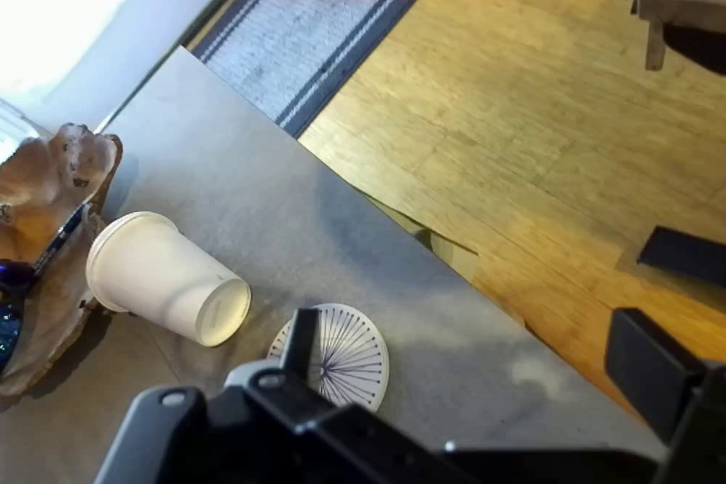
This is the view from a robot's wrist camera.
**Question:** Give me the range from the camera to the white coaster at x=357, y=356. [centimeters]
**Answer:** ~37.9 cm

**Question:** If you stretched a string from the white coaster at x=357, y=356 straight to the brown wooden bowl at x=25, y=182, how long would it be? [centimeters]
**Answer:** ~47.4 cm

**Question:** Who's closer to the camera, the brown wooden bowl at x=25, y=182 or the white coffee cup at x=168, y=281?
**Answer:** The white coffee cup

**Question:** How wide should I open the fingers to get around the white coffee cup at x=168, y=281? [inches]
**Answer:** ~2.8 in

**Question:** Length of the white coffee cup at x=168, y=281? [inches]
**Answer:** ~5.2 in

